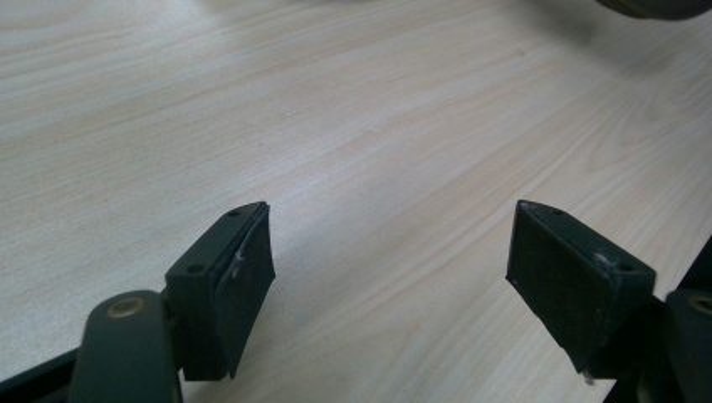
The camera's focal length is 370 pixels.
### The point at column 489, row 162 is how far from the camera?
18.1 centimetres

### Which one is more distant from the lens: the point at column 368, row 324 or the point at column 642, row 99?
the point at column 642, row 99

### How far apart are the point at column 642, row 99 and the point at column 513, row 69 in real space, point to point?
10.6 centimetres

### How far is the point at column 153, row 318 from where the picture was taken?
6.2 centimetres

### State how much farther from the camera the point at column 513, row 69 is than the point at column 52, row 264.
10.5 centimetres

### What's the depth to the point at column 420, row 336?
13.7 centimetres

